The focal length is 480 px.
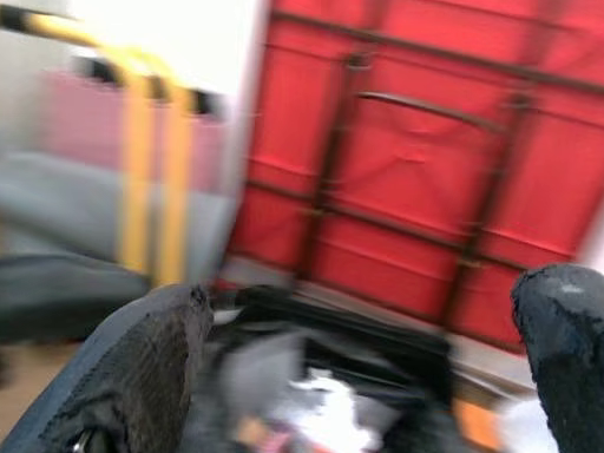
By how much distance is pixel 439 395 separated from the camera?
2.936 ft

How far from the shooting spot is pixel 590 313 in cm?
7.3

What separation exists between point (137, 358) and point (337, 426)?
86.1 cm

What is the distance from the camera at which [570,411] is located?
0.08 metres

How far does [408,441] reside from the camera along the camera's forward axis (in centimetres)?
86.2

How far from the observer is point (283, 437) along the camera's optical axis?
87.7 cm

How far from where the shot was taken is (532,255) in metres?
1.09

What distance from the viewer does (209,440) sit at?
2.454ft

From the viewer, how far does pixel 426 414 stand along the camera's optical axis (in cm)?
85.6

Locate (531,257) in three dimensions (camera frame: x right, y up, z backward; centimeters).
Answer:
(53.1, -7.2, -109.7)

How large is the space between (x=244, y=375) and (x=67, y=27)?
73.8 centimetres

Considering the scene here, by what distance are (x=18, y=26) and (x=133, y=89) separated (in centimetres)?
25.1

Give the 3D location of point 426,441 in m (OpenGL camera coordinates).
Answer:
(0.220, -0.380, -0.836)

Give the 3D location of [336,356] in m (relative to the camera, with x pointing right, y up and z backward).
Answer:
(0.070, -0.258, -0.950)

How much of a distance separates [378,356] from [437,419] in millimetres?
162

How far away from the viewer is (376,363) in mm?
937
